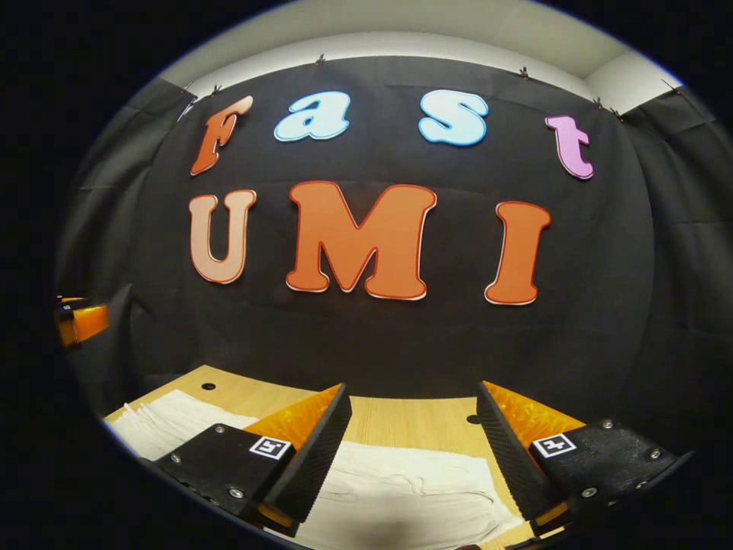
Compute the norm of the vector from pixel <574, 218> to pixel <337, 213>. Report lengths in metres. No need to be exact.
The distance is about 0.66 m.
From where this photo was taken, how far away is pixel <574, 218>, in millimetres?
Close to 497 mm.
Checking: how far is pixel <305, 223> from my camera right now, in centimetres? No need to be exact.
57 cm or so.
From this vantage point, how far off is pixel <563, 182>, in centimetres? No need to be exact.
Close to 49 cm.
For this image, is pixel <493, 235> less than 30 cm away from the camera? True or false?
false
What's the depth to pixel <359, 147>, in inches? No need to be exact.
Its depth is about 22 in.
